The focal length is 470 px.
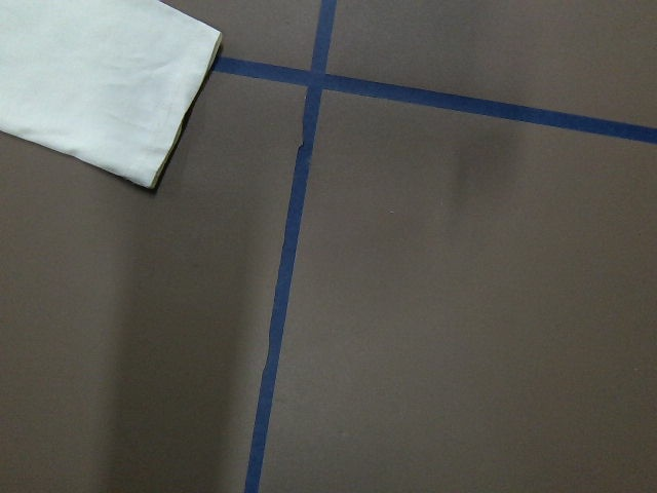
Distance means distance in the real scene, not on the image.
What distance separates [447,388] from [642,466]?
15.3 centimetres

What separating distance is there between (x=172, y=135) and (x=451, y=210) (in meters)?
0.195

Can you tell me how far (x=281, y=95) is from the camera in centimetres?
32.0

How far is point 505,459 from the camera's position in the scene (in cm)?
34.1

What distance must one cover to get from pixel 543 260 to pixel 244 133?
223 mm

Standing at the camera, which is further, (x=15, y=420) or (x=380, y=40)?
(x=15, y=420)

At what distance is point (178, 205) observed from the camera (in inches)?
12.94

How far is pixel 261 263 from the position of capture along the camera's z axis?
33.1 cm

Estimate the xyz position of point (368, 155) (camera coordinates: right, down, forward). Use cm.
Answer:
(2.6, -6.1, 32.3)

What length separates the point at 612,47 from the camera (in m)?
0.314

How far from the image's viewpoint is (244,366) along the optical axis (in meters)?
0.338

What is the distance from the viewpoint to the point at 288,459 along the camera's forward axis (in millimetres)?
344

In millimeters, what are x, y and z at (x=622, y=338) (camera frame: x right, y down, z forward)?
(205, 66, 332)

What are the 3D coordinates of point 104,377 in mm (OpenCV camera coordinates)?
(-162, 95, 340)

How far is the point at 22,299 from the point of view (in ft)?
1.102

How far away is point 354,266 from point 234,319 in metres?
0.093

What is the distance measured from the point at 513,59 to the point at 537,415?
0.813 ft

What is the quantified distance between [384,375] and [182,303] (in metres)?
0.152

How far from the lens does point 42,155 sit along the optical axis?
0.327 m

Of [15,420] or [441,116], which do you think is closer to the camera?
[441,116]
